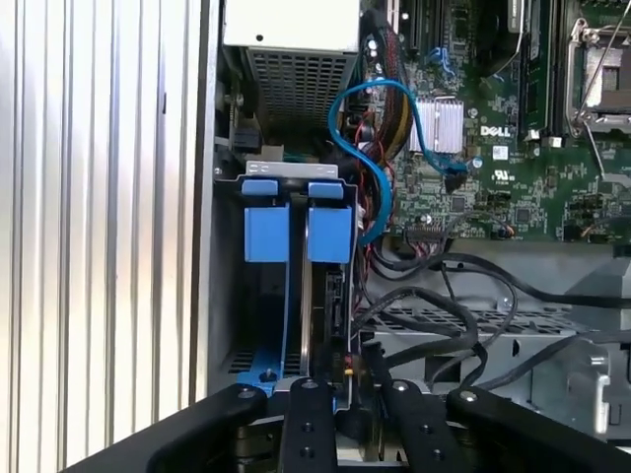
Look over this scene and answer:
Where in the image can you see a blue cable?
(383, 191)

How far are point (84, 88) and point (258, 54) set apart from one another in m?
0.227

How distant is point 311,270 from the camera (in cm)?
19.4

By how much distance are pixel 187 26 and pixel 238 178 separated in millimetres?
229

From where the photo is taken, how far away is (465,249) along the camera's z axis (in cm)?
34.3

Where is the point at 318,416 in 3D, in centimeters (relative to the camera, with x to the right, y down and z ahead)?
(0.1, 4.1, 9.1)

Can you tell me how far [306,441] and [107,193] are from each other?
316mm

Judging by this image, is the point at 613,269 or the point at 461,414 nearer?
the point at 461,414

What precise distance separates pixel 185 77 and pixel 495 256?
1.031 ft

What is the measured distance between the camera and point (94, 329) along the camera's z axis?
0.331 m

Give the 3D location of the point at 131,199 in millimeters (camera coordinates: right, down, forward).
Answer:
(-156, -36, 332)

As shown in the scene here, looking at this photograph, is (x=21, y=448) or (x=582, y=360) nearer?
(x=582, y=360)

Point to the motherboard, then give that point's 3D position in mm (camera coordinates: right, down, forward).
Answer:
(513, 147), at (170, -81, 332)

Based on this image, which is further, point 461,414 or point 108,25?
point 108,25

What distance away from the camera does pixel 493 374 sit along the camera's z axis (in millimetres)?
252

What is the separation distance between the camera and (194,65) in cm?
33.7

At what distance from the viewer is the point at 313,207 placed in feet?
0.622

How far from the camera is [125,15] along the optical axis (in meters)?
0.332

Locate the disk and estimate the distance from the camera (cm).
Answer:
(330, 236), 18.8 cm

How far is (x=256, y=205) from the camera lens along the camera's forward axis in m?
0.195
